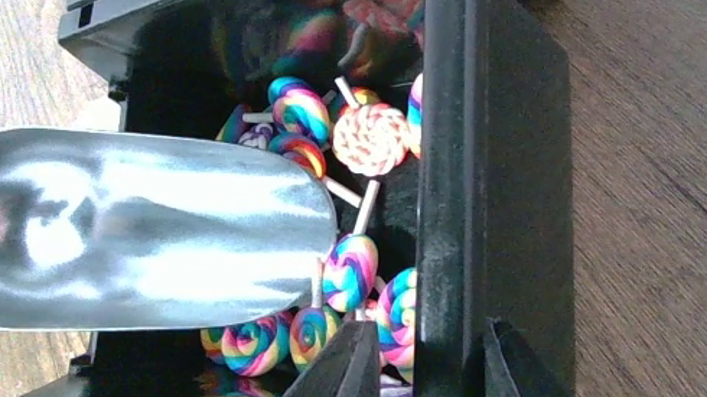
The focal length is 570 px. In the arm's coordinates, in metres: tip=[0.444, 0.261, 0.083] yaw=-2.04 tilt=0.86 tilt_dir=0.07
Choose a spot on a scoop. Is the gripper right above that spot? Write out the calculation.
Scoop: pixel (91, 230)
Spot straight below the gripper: (426, 353)
Offset right in the image ≈ -0.113 m
Offset up in the image ≈ 0.028 m
Image right, in the arm's axes = (cos(yaw), sin(yaw)) = (cos(-2.04), sin(-2.04)) = (-0.452, -0.892)
Image up, in the arm's axes = (-sin(yaw), cos(yaw)) = (0.892, -0.452)
Move = offset right × image right + offset up × image up = -0.113 × (-0.452, -0.892) + 0.028 × (0.892, -0.452) = (0.076, 0.088) m
New position = tip + move = (0.444, 0.261) + (0.076, 0.088) = (0.520, 0.349) m
Distance to move = √(0.076² + 0.088²) = 0.116 m
Lined up (within 0.02 m)? 0.116 ≥ 0.02, so no
